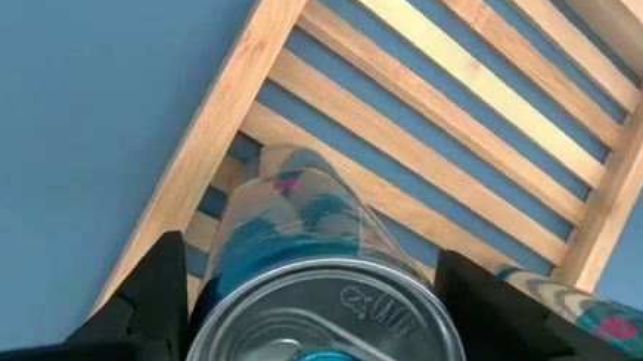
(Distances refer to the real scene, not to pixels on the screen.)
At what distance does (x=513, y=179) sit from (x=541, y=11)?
90 mm

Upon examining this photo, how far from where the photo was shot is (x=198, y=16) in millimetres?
190

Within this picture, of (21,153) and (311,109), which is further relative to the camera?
(311,109)

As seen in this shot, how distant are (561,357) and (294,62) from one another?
16.1cm

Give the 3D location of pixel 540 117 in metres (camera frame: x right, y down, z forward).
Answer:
(0.119, -0.034, 0.267)

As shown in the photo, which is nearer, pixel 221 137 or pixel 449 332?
pixel 449 332

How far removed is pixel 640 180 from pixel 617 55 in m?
0.07

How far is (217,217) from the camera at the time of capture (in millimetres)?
200

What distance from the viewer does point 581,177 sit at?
28.4 centimetres

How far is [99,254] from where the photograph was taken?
0.18 meters

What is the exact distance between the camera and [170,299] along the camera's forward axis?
0.230ft

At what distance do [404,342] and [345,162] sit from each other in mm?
142

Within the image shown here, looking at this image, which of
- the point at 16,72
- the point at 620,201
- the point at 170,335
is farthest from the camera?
the point at 620,201

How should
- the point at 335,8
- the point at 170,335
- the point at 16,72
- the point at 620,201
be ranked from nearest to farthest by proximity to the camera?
the point at 170,335
the point at 16,72
the point at 335,8
the point at 620,201

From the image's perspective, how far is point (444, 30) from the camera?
23.7 cm

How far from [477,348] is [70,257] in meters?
0.15

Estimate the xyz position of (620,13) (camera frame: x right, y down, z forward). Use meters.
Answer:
(0.161, -0.090, 0.268)

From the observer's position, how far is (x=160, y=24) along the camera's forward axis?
0.18 meters

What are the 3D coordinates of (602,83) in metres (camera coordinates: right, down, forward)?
(0.161, -0.056, 0.285)

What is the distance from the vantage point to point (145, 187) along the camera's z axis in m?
0.19

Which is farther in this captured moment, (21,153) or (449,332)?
(21,153)

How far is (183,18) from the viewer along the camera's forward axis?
7.42 inches

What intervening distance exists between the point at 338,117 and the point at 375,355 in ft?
0.48
